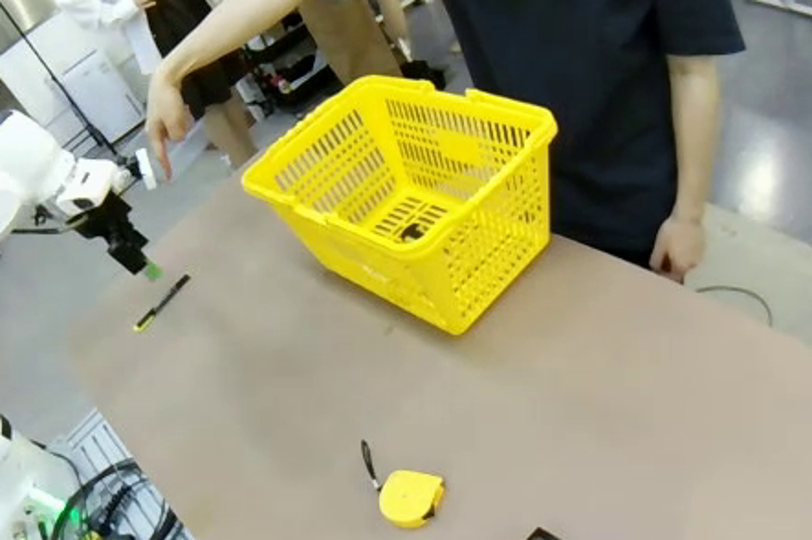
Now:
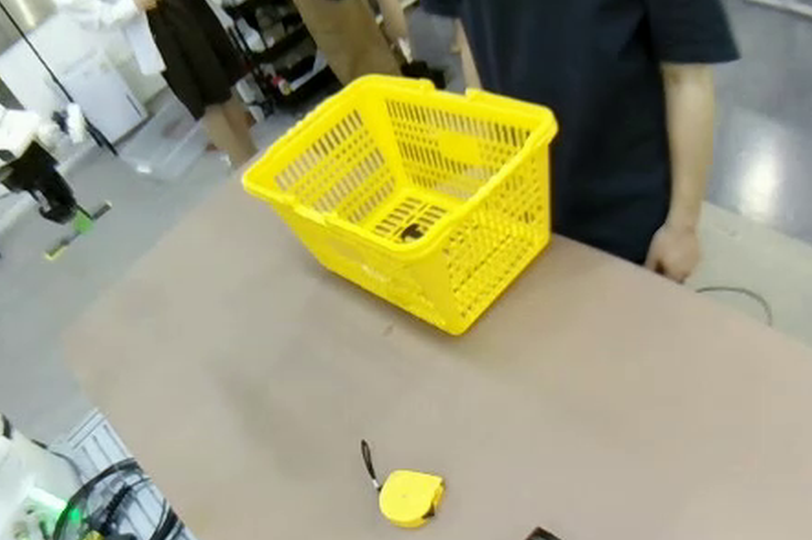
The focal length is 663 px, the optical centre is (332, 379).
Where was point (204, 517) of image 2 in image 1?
[204, 519]
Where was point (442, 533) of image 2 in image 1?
[442, 533]
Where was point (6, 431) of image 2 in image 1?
[5, 431]
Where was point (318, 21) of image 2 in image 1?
[318, 20]
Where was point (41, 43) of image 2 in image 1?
[40, 42]
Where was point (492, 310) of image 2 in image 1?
[492, 310]
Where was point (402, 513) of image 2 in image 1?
[402, 513]
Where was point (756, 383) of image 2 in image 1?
[756, 383]
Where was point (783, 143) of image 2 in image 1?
[783, 144]
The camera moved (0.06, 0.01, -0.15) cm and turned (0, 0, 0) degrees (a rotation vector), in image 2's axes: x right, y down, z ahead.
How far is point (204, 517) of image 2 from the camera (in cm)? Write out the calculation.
Same point in image 1: (204, 519)
Lens distortion: small
Without the rotation = (204, 519) rotated by (0, 0, 0) degrees = (204, 519)
Shift in y = 519 - 517 = 2 px, too small to triangulate
Depth by eye ≈ 79.1 cm
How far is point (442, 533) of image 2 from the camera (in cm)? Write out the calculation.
Same point in image 1: (442, 533)
Lens distortion: small
Without the rotation = (442, 533) rotated by (0, 0, 0) degrees = (442, 533)
Shift in x = 442 - 442 = 0 px, too small to triangulate
Depth by eye ≈ 65.2 cm
